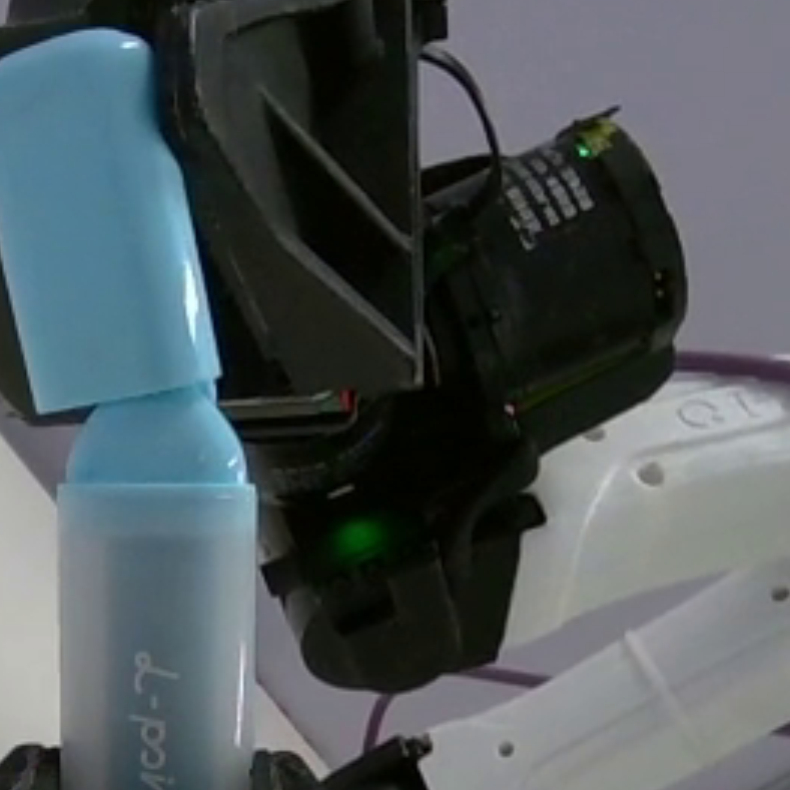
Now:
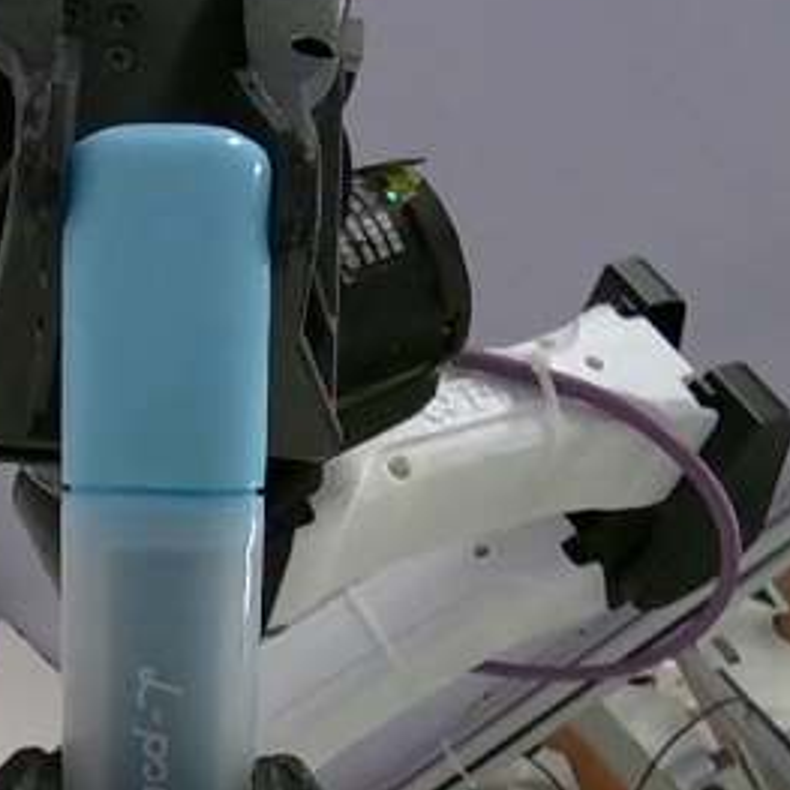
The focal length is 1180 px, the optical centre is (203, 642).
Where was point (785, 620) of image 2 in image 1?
out of view
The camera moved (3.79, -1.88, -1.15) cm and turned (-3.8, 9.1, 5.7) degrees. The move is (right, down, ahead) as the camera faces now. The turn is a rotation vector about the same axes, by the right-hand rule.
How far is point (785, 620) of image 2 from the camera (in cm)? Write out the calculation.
Same point in image 1: out of view, so can't triangulate
Depth by eye ~ 162.8 cm
